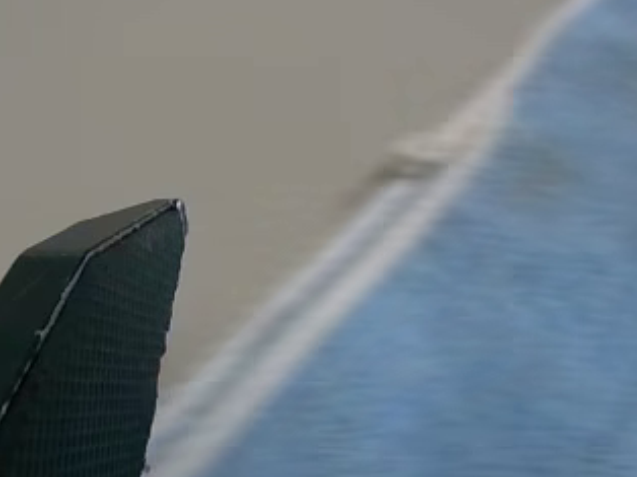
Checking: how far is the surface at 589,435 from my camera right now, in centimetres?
14.9

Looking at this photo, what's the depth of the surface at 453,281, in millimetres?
181

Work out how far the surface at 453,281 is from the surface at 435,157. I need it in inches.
1.9

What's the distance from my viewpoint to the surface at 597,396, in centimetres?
15.5

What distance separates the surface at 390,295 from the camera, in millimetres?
179

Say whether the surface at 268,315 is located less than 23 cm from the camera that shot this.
Yes

